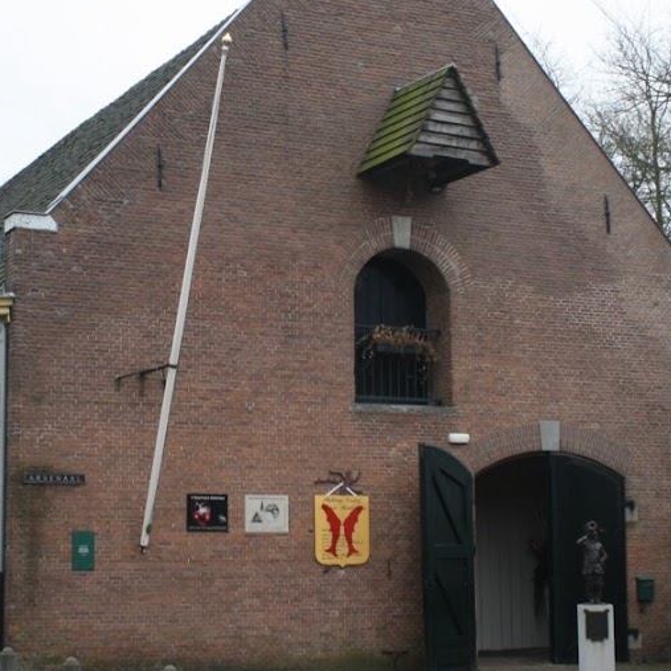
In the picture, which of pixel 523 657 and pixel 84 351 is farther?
pixel 523 657

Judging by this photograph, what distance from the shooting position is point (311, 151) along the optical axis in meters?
20.4

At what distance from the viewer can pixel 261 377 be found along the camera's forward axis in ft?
64.4

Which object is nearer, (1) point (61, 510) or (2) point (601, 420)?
(1) point (61, 510)

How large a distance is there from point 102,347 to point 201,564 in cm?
313

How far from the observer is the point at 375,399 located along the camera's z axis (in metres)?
20.8

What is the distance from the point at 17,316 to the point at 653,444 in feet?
32.8

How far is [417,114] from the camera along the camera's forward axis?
20116 millimetres

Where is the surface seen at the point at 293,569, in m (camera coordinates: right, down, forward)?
(-0.57, 3.16, 19.48)

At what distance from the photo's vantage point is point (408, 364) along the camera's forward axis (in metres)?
21.2

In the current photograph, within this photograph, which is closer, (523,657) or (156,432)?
(156,432)

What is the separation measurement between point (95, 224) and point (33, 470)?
10.8 feet

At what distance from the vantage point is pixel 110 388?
732 inches

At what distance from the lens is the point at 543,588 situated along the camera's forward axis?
78.8 ft

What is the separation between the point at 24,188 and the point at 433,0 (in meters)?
8.68

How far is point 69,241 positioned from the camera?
61.0ft

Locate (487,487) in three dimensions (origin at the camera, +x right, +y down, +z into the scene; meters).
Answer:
(2.53, 2.53, 24.12)

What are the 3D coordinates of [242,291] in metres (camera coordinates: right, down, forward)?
(-1.27, -0.60, 19.65)

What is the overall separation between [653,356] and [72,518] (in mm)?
9598

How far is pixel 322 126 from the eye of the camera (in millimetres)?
20544

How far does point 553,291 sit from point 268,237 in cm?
475
